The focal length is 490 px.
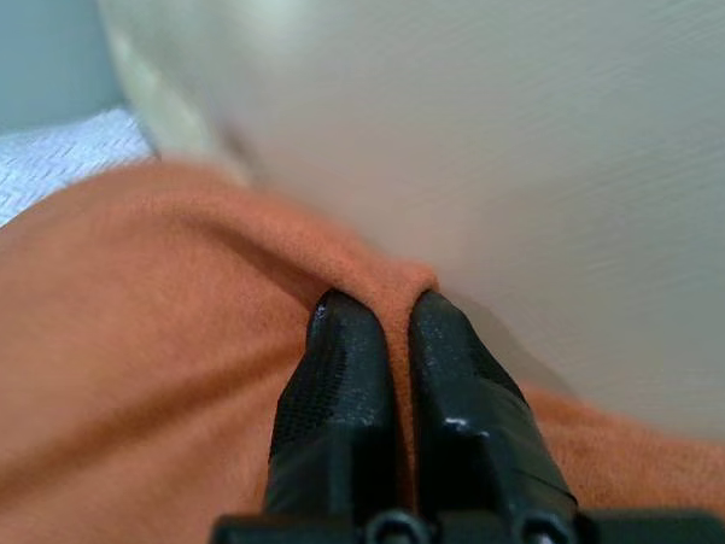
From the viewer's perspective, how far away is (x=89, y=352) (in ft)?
0.313

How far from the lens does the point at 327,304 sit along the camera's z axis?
0.081 m

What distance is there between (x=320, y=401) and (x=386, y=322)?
18 millimetres

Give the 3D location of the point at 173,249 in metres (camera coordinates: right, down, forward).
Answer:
(-0.039, -0.005, 0.100)

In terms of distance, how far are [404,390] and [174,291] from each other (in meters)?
0.052

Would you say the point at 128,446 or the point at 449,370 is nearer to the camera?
the point at 449,370

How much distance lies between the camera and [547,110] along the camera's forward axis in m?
0.095

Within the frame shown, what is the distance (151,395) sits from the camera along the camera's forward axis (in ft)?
0.298

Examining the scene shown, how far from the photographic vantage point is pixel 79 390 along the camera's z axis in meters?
0.091

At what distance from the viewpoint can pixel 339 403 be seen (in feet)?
0.205

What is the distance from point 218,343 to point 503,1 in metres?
0.088

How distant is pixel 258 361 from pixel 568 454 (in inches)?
2.29

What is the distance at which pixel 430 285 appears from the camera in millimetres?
89

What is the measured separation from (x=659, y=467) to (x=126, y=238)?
0.106m

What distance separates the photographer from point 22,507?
8.3 centimetres

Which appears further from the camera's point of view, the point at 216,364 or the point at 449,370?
the point at 216,364

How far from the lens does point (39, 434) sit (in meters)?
0.086

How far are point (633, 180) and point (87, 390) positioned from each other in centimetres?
10.7

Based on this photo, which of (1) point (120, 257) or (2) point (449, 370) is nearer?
(2) point (449, 370)

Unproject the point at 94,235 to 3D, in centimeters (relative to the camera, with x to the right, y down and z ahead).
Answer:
(-5.9, -0.8, 10.6)

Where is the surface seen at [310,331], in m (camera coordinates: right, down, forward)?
(-0.008, 0.010, 0.079)
